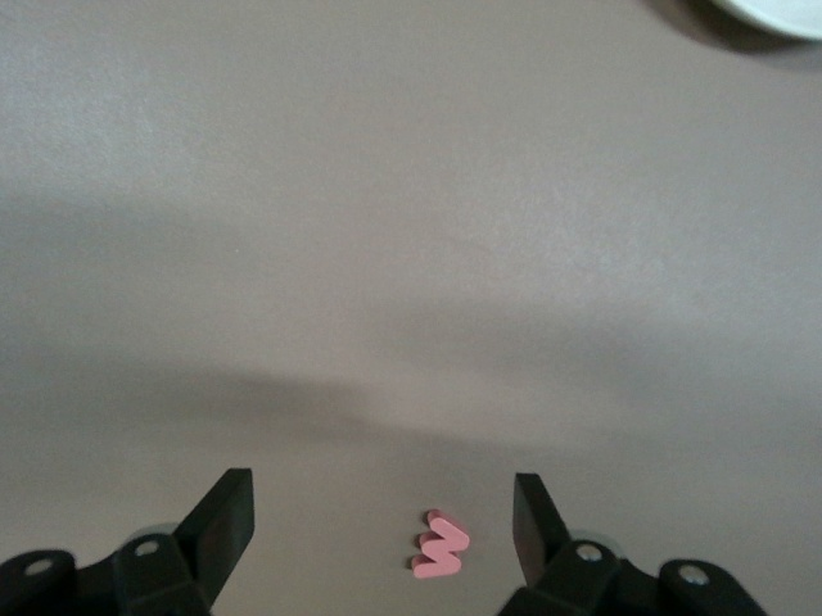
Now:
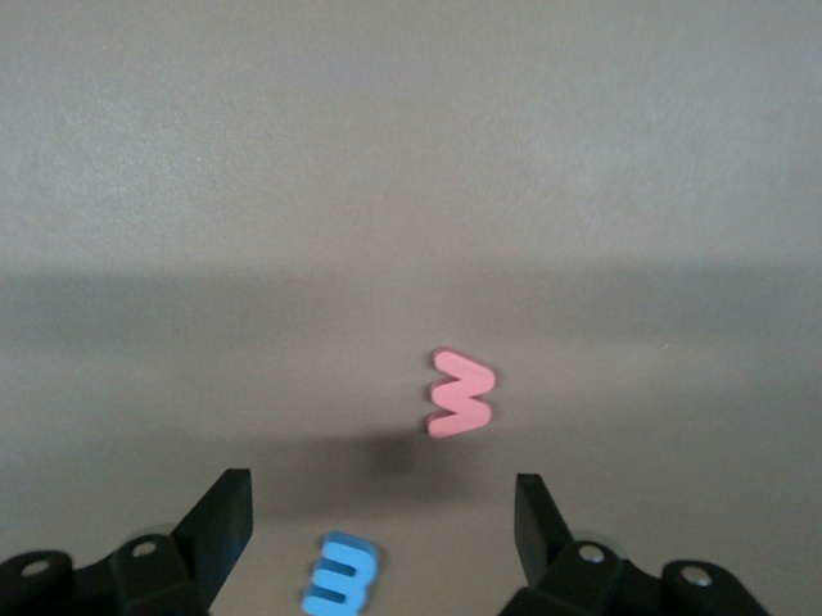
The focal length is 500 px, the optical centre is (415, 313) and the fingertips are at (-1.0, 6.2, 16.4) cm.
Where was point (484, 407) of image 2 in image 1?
[458, 561]
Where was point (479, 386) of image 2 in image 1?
[457, 545]
